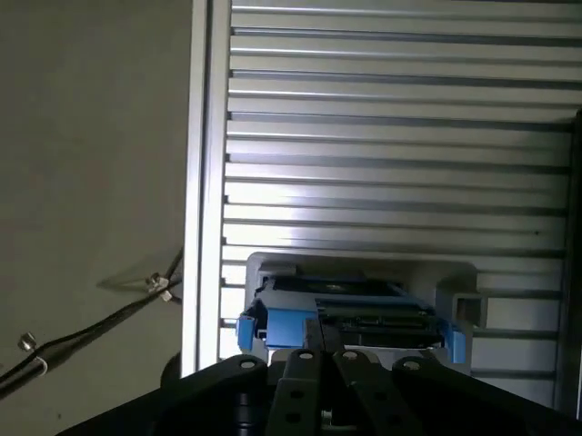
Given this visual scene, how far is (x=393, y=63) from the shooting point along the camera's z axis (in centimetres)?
33.8

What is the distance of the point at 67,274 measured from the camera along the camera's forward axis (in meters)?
1.149

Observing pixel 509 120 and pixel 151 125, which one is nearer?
pixel 509 120

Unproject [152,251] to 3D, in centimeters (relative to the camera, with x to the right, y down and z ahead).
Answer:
(-43.7, 8.9, 113.6)

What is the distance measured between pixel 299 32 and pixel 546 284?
337mm

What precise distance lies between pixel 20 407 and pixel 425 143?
147.8cm

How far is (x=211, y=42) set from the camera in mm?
345

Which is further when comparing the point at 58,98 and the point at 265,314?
the point at 58,98

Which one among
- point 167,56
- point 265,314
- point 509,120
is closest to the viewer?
point 265,314

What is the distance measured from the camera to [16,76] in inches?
44.97

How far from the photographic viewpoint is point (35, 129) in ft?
3.752

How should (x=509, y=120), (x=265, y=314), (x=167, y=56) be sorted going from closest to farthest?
(x=265, y=314)
(x=509, y=120)
(x=167, y=56)

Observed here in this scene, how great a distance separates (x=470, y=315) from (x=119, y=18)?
4.251ft

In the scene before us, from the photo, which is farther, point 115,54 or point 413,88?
point 115,54

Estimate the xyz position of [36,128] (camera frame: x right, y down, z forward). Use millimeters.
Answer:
(-815, -304, 1144)

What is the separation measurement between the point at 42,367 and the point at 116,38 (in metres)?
1.101

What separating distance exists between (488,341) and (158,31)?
3.998 ft

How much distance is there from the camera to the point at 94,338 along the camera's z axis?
1156 millimetres

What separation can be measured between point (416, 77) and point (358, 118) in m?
0.067

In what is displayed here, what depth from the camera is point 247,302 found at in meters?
0.335

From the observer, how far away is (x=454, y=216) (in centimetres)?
34.1

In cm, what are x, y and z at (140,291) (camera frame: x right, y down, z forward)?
(-47.7, 21.7, 114.1)

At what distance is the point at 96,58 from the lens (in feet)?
3.703
